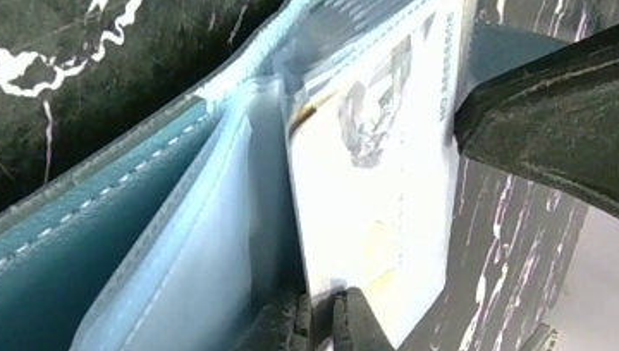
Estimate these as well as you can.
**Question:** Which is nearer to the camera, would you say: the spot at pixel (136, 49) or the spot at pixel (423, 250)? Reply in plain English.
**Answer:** Going with the spot at pixel (136, 49).

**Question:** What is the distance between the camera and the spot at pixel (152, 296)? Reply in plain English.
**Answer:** Looks like 9.7 centimetres.

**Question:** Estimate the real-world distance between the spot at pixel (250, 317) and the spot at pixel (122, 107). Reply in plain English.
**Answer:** I get 4.3 centimetres.

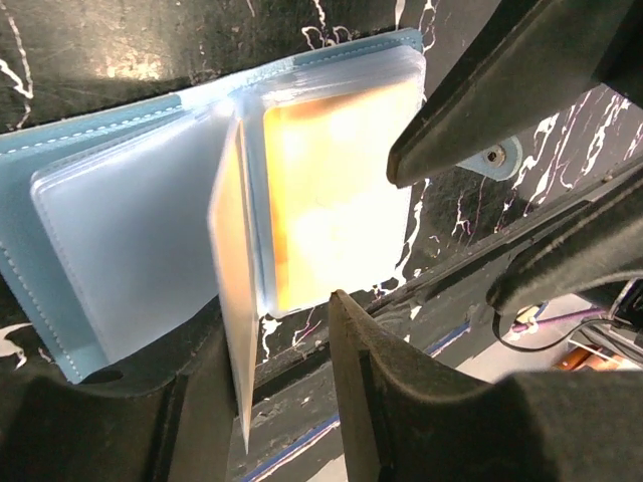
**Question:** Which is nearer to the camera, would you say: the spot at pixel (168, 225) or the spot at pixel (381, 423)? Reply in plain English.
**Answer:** Going with the spot at pixel (381, 423).

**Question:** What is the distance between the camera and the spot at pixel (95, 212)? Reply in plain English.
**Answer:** Looks like 10.6 centimetres.

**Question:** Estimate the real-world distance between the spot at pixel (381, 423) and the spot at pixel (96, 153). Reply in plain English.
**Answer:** I get 9.2 centimetres.

